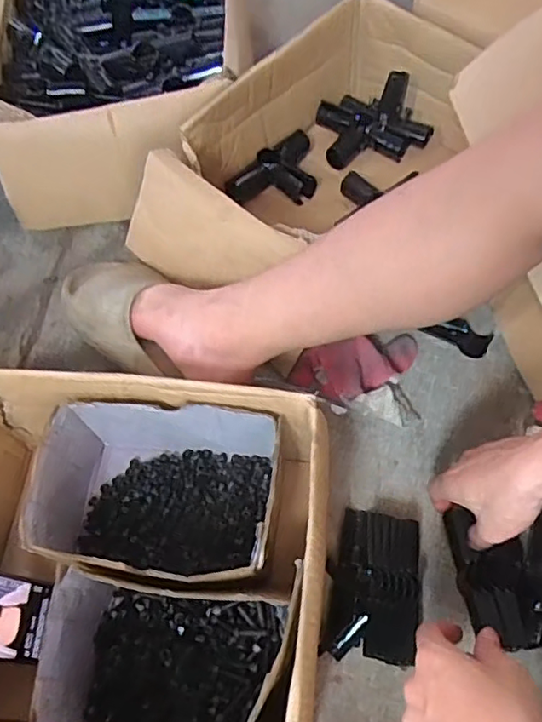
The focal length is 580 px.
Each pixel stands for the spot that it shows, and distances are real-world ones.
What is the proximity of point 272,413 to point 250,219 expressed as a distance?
0.697ft

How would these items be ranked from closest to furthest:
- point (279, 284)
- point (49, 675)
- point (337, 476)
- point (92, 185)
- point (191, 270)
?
point (49, 675), point (279, 284), point (337, 476), point (191, 270), point (92, 185)

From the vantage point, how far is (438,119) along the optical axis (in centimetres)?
81.9

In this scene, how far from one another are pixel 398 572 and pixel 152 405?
0.273 m

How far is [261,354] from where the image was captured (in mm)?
566

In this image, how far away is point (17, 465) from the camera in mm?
598

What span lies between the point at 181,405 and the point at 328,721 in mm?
313

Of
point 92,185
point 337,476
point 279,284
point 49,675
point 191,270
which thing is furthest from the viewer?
point 92,185

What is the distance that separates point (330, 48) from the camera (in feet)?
2.733

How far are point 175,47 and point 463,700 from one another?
814mm

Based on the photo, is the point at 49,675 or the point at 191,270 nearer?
the point at 49,675

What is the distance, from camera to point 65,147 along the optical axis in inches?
29.25

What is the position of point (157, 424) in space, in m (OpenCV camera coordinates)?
(-0.109, 0.064, 0.560)

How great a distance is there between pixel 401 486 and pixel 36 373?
369 mm

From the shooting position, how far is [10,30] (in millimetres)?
843

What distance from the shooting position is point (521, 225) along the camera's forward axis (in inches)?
17.18

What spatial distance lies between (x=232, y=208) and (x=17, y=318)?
0.318 metres

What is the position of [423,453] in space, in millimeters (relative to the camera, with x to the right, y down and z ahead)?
(164, 101, 606)

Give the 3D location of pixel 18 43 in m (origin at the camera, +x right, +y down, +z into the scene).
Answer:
(-0.330, -0.408, 0.839)

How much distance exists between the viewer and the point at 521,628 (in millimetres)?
482

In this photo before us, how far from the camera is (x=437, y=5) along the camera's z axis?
0.803 m

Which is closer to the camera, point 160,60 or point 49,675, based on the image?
point 49,675
